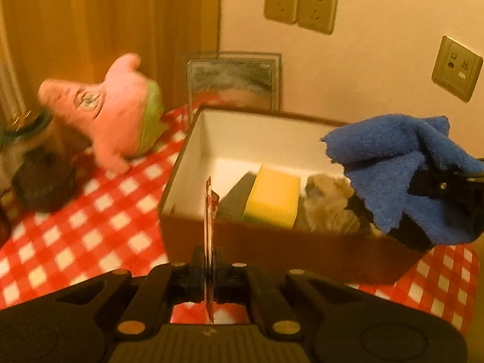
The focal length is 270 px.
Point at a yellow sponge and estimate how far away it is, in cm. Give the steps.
Location: (273, 198)
Endpoints: (251, 190), (298, 204)
Span in the image = √((298 - 251)² + (204 - 190)²) = 49 px
Real span ≈ 6.9 cm
Depth = focal length × real span / span in the image = 270 × 6.9 / 49 = 38.0 cm
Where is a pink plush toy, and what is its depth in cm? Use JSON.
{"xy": [120, 111], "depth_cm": 41.7}
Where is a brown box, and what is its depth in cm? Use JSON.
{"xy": [228, 143], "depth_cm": 47.7}
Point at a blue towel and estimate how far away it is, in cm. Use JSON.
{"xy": [380, 153], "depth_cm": 15.6}
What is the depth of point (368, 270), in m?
0.28
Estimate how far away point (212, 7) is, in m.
0.55
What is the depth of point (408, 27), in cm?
29.0
